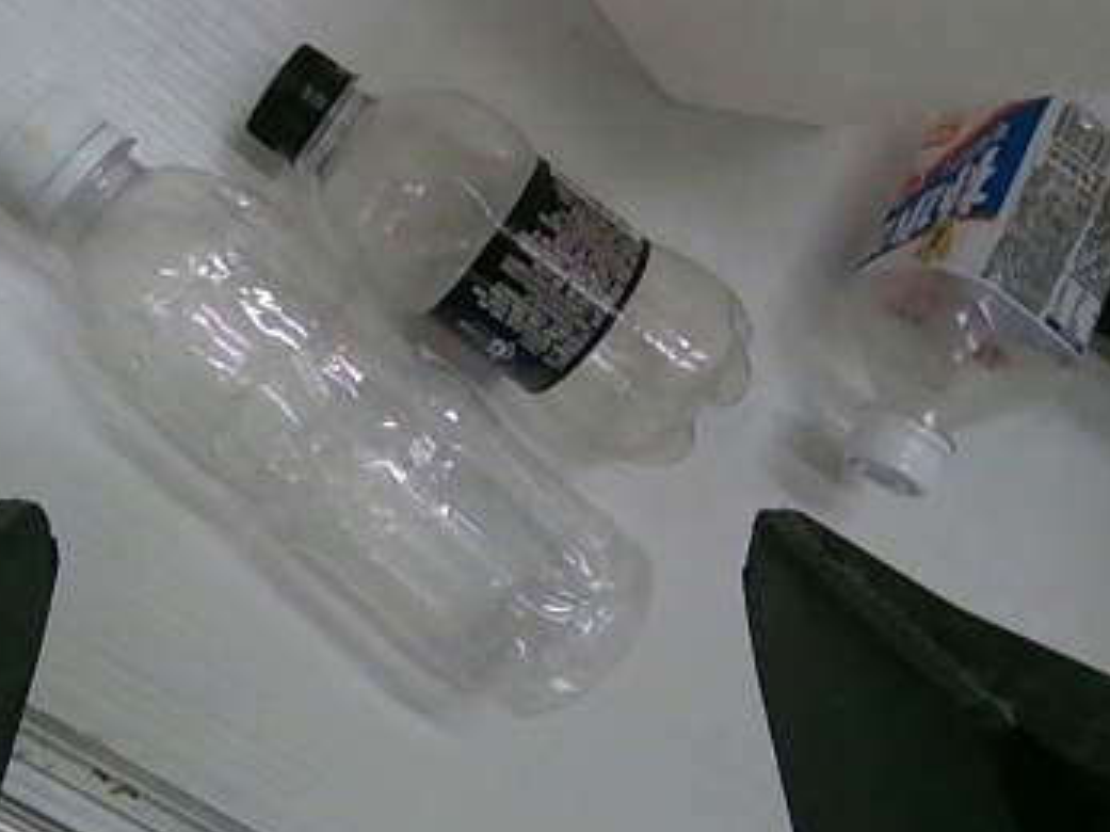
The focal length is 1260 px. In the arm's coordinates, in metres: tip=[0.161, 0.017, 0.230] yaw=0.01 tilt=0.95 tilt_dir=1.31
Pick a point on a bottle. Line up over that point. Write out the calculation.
Bottle: pixel (465, 228)
Spot straight below the gripper: (154, 463)
Gap right in the picture ≈ 0.075 m
Gap up in the picture ≈ 0.063 m
Picture right, in the arm's axes = (cos(yaw), sin(yaw)) = (cos(0.01), sin(0.01)) = (1.000, 0.010)
Picture up, in the arm's axes = (-sin(yaw), cos(yaw)) = (-0.010, 1.000)
Move = gap right × picture right + gap up × picture up = 0.075 × (1.000, 0.010) + 0.063 × (-0.010, 1.000) = (0.074, 0.064) m
Goal = tip + move = (0.161, 0.017) + (0.074, 0.064) = (0.235, 0.081) m
Distance to move = √(0.074² + 0.064²) = 0.098 m
Lined up before the move (within 0.02 m)? 0.098 ≥ 0.02, so no
